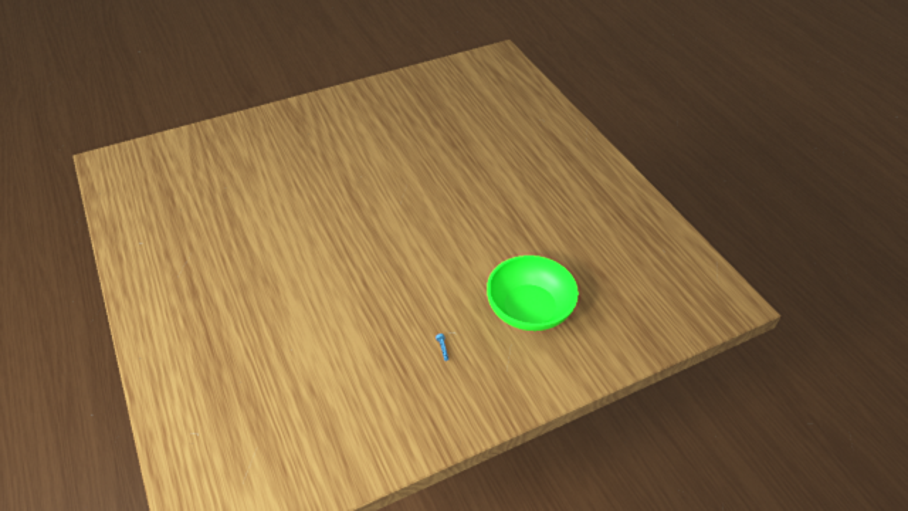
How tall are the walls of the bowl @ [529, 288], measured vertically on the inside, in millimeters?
32 mm.

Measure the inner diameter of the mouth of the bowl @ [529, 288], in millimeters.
112 mm.

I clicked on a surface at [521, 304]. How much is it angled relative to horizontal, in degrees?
0°.

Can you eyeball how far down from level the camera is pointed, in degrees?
48°.

